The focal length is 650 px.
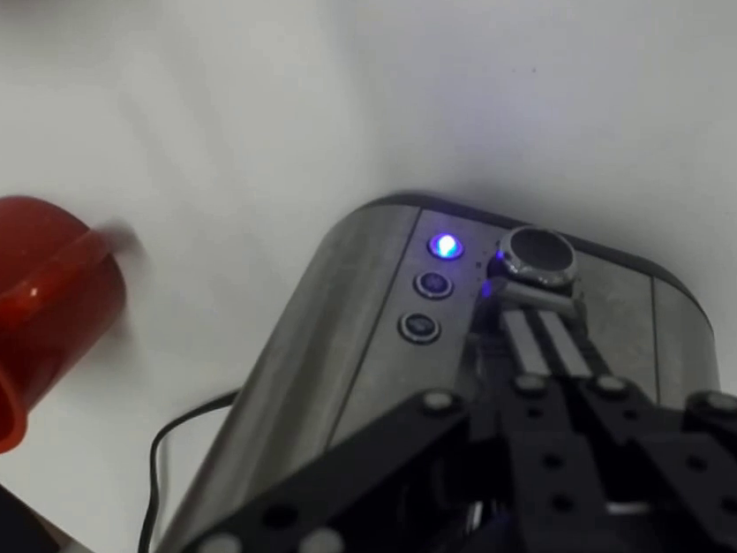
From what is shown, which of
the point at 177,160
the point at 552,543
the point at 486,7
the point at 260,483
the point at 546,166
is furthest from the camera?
the point at 177,160

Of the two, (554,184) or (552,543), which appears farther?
(554,184)

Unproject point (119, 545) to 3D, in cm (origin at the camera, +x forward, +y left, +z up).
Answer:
(49.0, 18.3, -19.9)

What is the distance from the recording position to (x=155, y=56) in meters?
0.25

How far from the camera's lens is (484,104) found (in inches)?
8.66

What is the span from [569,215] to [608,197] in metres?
0.01

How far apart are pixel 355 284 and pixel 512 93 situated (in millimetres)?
86

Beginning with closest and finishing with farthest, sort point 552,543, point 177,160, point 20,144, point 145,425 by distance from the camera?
point 552,543
point 177,160
point 20,144
point 145,425

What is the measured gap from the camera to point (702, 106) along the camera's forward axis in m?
0.20

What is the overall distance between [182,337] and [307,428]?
19.5cm

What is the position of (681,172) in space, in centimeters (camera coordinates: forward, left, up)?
(21.2, -10.5, 3.5)

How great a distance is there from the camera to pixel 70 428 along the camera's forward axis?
0.41 metres

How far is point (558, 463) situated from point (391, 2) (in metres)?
0.17

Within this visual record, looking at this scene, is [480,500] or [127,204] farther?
[127,204]

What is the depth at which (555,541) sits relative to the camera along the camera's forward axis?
0.08 m

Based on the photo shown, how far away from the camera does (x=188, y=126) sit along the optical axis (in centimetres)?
26.2

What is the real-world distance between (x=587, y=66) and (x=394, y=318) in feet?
0.34

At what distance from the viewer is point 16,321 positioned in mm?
265

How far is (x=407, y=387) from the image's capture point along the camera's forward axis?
16.8 centimetres

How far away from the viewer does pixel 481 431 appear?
12.1 centimetres

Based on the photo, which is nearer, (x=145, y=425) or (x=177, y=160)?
(x=177, y=160)

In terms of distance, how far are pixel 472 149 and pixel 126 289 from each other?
190 millimetres

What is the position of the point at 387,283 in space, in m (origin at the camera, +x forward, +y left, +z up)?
(0.192, -0.006, -0.002)
